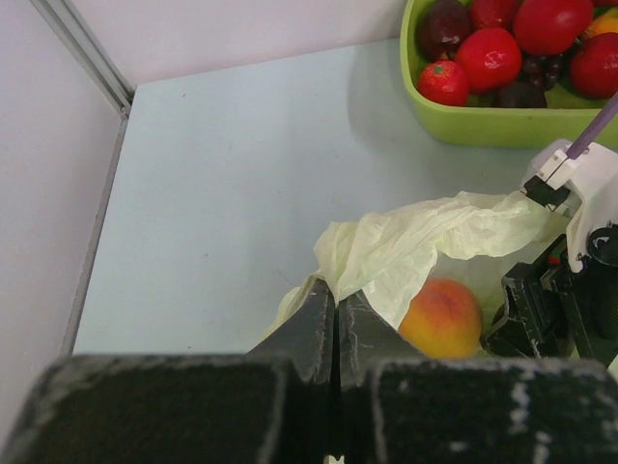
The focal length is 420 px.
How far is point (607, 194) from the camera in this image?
23.2 centimetres

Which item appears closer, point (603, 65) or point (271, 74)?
point (603, 65)

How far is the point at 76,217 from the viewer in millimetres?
577

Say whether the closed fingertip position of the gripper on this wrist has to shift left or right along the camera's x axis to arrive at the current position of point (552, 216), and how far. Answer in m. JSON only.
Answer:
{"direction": "right", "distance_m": 0.143}

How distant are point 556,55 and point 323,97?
305 millimetres

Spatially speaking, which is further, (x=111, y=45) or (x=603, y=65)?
(x=111, y=45)

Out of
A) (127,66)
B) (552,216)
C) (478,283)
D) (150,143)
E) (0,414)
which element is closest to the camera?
(552,216)

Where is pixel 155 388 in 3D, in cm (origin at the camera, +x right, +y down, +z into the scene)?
(-1.2, 1.2, 3.4)

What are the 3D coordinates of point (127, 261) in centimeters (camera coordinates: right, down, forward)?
(-21.6, 3.5, 51.6)

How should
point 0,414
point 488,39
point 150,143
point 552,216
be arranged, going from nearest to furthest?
point 552,216 → point 0,414 → point 488,39 → point 150,143

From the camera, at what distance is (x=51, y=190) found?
545 millimetres

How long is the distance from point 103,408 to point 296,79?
0.64 metres

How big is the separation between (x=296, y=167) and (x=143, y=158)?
8.93 inches

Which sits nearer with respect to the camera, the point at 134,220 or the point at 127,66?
the point at 134,220

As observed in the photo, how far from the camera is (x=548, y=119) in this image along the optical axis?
1.351 ft

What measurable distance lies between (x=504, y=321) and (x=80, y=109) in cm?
62.0

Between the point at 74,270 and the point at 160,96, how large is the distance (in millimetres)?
292

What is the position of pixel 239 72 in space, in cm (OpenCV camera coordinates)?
(-10.6, -25.0, 65.8)

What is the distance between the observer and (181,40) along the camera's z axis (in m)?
0.64

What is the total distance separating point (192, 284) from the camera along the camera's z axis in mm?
480

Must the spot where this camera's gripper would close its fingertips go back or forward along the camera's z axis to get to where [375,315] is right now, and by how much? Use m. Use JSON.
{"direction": "back", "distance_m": 0.045}

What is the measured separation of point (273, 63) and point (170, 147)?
0.21 meters

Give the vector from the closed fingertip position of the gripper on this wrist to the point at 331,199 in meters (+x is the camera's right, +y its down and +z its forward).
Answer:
(0.017, -0.058, 0.353)

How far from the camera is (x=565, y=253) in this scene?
0.25 meters

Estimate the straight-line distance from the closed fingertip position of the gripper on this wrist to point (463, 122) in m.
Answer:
0.37

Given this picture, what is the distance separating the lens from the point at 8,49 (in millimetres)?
515

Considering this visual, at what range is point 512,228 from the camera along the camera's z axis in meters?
0.24
